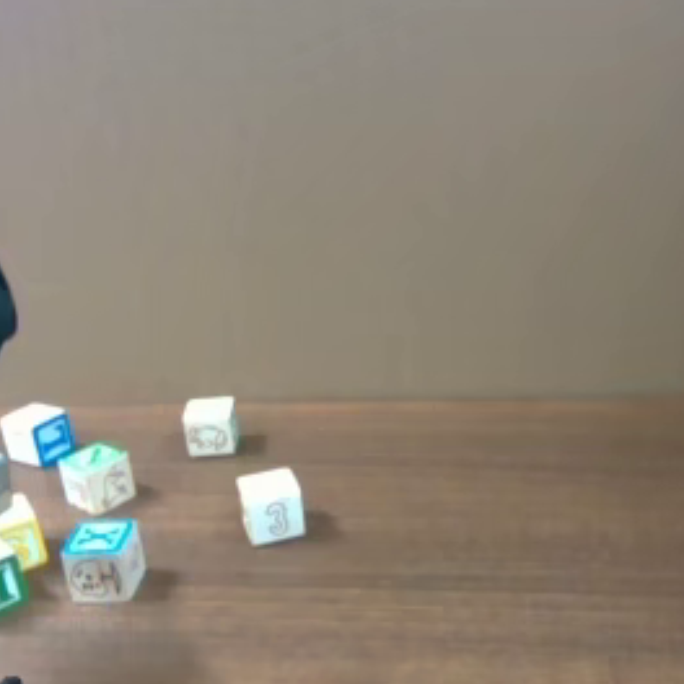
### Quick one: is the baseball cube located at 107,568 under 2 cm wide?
no

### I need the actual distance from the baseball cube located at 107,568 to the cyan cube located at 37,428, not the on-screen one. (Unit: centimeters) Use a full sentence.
The actual distance between the baseball cube located at 107,568 and the cyan cube located at 37,428 is close to 18 cm.

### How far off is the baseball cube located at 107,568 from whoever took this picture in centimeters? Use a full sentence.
Measured from the camera, the baseball cube located at 107,568 is 41 cm away.

